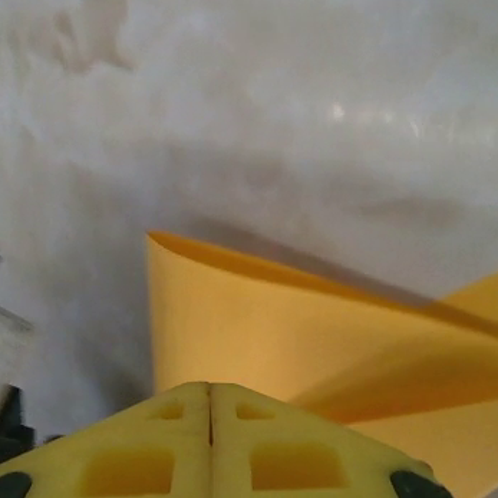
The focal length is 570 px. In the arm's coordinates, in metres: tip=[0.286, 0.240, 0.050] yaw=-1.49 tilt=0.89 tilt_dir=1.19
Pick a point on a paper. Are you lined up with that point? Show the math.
Paper: pixel (319, 337)
Spot straight below the gripper: (320, 363)
Offset right in the picture ≈ 0.000 m
Offset up in the picture ≈ 0.005 m
Picture right, in the arm's axes = (cos(yaw), sin(yaw)) = (cos(-1.49), sin(-1.49)) = (0.081, -0.997)
Picture up, in the arm's axes = (-sin(yaw), cos(yaw)) = (0.997, 0.081)
Move = offset right * picture right + offset up * picture up = 0.000 * (0.081, -0.997) + 0.005 * (0.997, 0.081) = (0.005, 0.000) m
Target = tip + move = (0.286, 0.240) + (0.005, 0.000) = (0.291, 0.240) m
Distance to move = sqrt(0.005^2 + 0.000^2) = 0.005 m
Lined up (within 0.02 m)? 0.005 < 0.02, so yes
